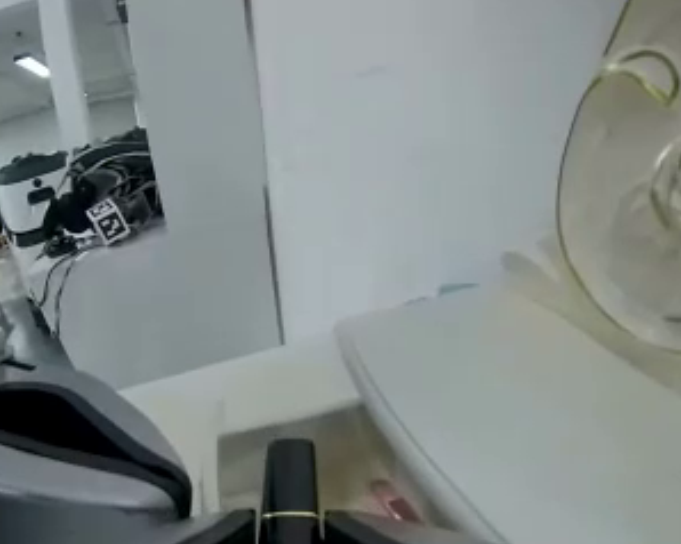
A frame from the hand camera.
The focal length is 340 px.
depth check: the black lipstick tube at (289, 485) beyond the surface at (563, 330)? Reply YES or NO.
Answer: NO
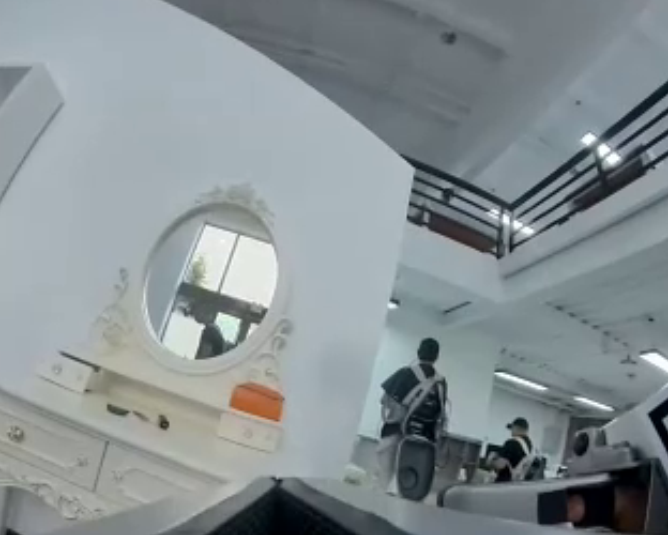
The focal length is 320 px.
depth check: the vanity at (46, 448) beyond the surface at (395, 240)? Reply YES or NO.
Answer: NO
